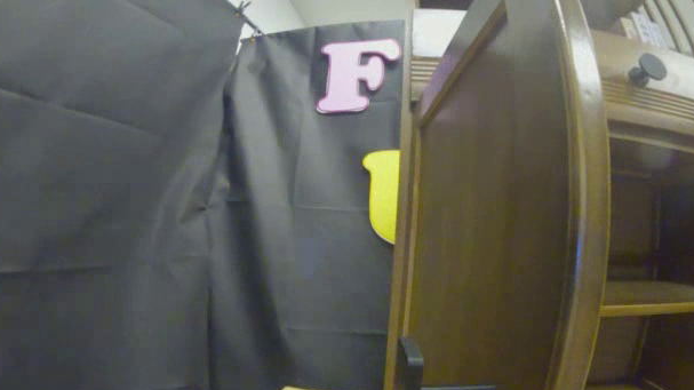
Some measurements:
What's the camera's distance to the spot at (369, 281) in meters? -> 1.2 m
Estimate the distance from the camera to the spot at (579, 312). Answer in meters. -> 0.1 m
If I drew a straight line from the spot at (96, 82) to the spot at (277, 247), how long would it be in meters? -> 0.9 m
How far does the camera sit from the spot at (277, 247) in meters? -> 1.3 m
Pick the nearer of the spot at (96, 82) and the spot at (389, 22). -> The spot at (96, 82)
